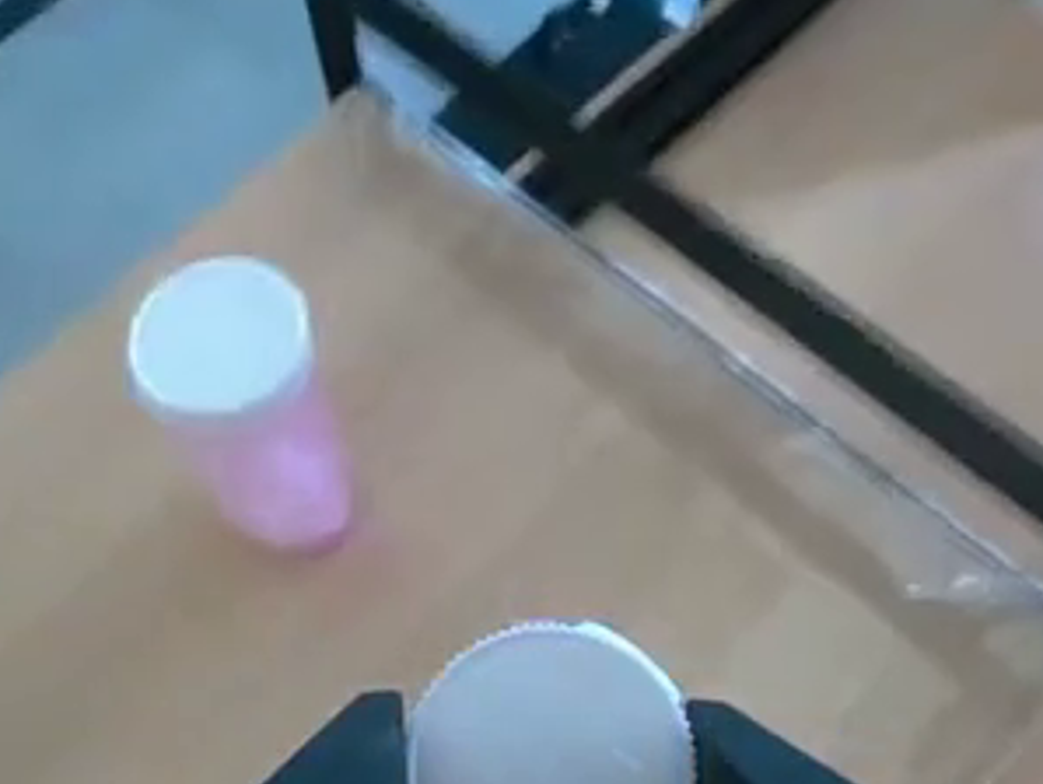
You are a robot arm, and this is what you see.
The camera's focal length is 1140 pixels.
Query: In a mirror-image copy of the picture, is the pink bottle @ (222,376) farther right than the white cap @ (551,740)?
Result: Yes.
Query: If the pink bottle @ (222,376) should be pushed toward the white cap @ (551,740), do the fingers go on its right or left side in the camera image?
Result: Left.
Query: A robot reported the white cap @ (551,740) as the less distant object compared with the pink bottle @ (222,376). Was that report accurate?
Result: Yes.
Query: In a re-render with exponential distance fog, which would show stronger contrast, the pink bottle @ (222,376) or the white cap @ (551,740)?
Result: The white cap.
